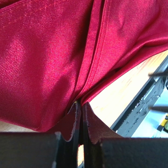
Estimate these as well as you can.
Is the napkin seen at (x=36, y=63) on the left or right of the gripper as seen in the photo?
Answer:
Left
